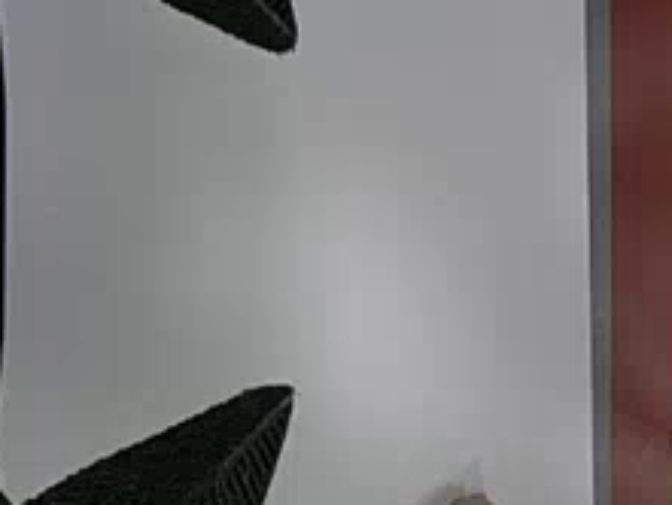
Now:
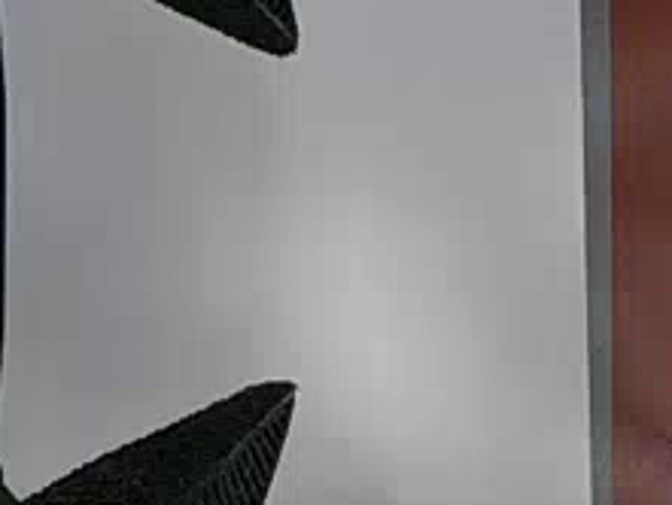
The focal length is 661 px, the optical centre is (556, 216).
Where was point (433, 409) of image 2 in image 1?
[441, 384]
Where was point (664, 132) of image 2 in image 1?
[663, 123]
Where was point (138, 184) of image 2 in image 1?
[163, 155]
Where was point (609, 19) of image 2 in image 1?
[609, 10]
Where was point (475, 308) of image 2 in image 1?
[483, 287]
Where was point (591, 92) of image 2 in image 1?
[591, 83]
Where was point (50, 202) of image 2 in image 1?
[81, 171]
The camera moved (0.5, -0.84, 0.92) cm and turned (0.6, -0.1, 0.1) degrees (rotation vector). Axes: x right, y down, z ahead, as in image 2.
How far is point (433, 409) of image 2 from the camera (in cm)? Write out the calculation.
In image 1: (441, 384)
Lens distortion: small
Corrected for the turn = (441, 384) rotated by (-0.6, 0.1, -0.1) degrees = (442, 392)
Disparity in y = 392 - 409 = -17 px
Pixels from centre = 392 - 216 = 176 px
Depth = (focal length * move down - pixels from centre * move ahead) / disparity = (661 * (-0.84) - 176 * 0.92) / (-17) = (-555.24 - 161.92) / (-17) = -717.16 / (-17) = 42.2 cm
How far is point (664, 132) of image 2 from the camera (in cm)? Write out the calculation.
In image 1: (663, 123)
Lens distortion: small
Corrected for the turn = (663, 123) rotated by (-0.6, 0.1, -0.1) degrees = (664, 130)
Disparity in y = 130 - 132 = -2 px, too small to triangulate
Estimated depth ~ 270.0 cm
